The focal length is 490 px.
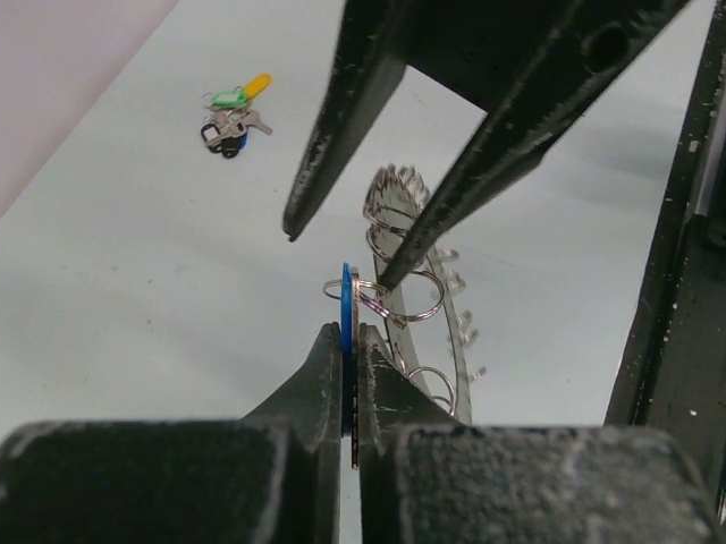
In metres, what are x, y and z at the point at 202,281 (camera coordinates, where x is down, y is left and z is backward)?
(0.010, 0.169, -0.510)

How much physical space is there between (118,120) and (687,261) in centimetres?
67.4

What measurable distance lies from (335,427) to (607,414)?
39.2 centimetres

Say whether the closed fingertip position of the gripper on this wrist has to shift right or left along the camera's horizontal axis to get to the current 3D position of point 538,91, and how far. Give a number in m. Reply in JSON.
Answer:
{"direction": "right", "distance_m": 0.044}

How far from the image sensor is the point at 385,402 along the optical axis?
0.09 m

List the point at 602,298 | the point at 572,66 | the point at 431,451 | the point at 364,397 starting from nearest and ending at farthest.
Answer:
the point at 431,451 → the point at 364,397 → the point at 572,66 → the point at 602,298

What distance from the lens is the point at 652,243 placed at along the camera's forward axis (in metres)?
0.45

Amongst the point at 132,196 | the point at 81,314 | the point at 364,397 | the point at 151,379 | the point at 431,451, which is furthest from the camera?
the point at 132,196

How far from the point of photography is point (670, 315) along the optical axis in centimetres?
41.8

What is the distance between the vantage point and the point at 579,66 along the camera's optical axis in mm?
110

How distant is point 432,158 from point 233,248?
23.7cm

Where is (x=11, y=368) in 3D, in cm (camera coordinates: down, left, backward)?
(10.1, 36.7, -50.1)

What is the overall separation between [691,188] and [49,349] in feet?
2.19

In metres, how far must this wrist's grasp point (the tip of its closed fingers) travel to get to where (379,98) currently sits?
0.07

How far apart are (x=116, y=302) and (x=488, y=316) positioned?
38.5 cm

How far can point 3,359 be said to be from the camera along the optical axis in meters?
0.51

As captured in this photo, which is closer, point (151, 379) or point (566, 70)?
point (566, 70)

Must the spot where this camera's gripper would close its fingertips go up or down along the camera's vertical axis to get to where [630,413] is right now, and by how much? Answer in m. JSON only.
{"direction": "down", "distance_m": 0.095}

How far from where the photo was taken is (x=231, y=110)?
1.993 feet

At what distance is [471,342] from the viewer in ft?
1.44

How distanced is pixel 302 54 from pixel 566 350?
0.49m

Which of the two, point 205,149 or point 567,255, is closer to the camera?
point 567,255

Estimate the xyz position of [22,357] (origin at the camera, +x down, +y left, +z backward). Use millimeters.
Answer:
(90, 358, -504)

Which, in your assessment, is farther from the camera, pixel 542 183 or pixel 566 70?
pixel 542 183

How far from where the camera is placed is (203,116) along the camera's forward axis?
24.34 inches

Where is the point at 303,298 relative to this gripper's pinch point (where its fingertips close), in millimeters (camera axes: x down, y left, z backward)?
(7, 56, -335)

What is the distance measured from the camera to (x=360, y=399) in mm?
90
